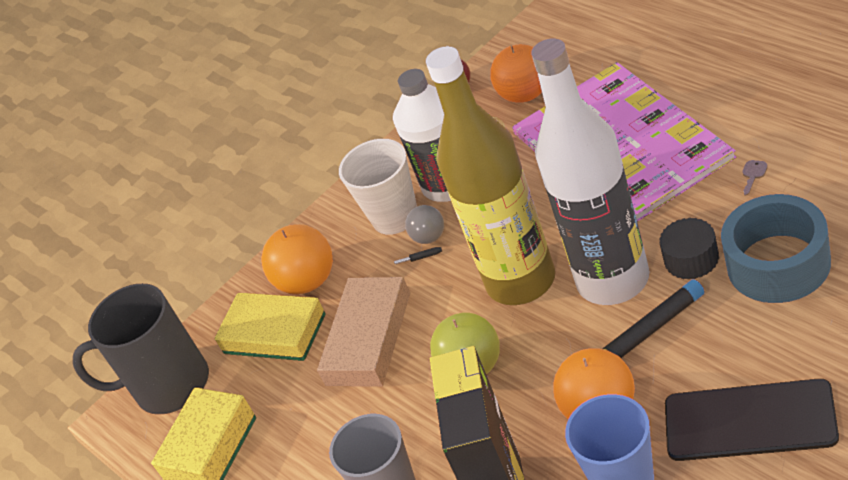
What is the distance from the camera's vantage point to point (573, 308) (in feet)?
4.48

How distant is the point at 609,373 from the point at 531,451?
0.11m

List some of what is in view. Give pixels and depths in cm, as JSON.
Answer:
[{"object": "cup", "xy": [387, 195], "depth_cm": 146.4}]

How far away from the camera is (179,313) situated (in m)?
2.55

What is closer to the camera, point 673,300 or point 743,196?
point 673,300

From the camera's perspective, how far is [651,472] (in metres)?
1.16

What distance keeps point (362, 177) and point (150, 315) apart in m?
0.28

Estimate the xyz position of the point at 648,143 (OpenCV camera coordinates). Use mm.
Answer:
(246, -106, 1483)

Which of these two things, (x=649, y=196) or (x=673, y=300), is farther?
(x=649, y=196)

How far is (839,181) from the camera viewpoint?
138.1 cm

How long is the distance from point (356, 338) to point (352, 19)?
5.818 ft

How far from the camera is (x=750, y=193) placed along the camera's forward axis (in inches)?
55.28

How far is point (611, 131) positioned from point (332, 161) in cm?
152.7

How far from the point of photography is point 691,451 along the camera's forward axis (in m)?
1.20

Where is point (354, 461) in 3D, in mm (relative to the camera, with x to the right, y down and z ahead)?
(-64, 203, 1237)

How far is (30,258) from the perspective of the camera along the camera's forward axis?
109.80 inches

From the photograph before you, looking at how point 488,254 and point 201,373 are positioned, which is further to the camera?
point 201,373

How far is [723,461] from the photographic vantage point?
119.4cm
